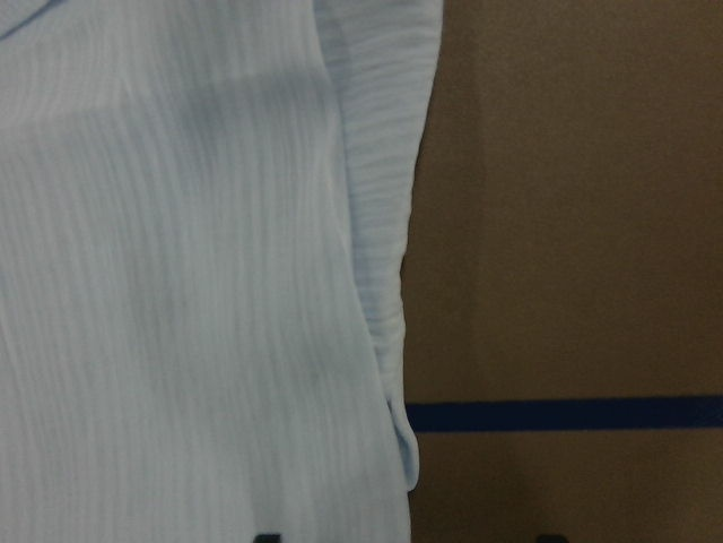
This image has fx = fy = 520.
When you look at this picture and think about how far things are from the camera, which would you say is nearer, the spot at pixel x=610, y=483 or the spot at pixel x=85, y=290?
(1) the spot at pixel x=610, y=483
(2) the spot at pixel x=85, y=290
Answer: 1
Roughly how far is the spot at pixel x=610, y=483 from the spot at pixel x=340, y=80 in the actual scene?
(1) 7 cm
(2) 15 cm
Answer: 2
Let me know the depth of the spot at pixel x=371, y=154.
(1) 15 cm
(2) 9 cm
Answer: 1
